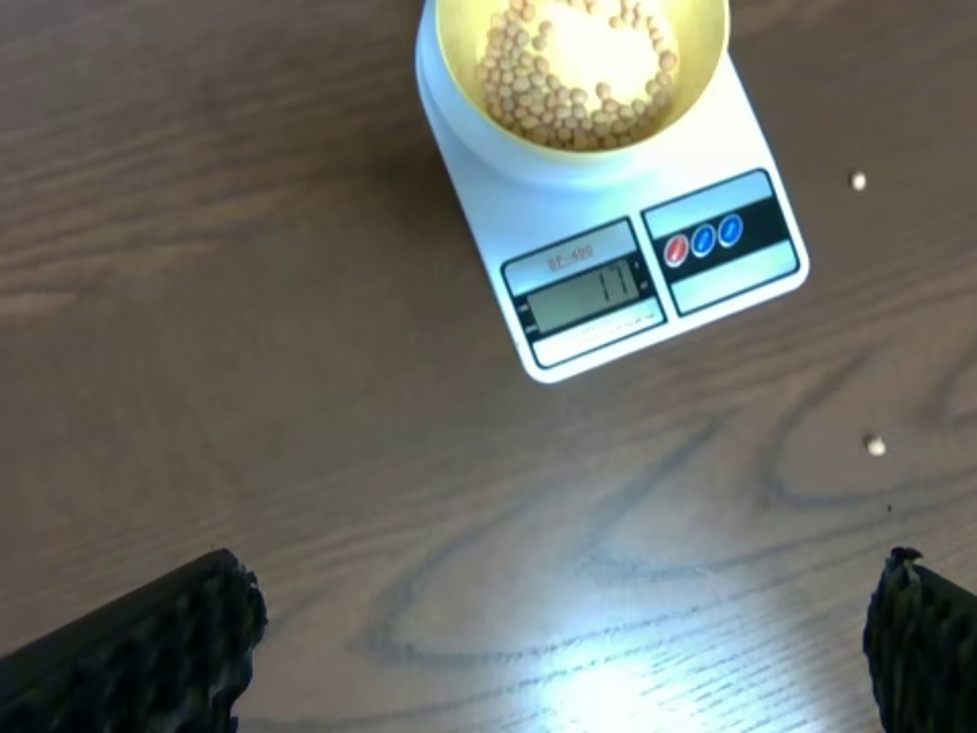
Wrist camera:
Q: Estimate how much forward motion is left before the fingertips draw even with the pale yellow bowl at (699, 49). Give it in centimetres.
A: 24.6 centimetres
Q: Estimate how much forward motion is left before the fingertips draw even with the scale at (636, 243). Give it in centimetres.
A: 24.5 centimetres
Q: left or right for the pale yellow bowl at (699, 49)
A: right
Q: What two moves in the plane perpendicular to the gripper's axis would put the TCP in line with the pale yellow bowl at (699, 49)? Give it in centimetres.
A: right by 5.6 centimetres; up by 7.0 centimetres
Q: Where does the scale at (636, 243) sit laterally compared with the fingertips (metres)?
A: right by 0.032 metres
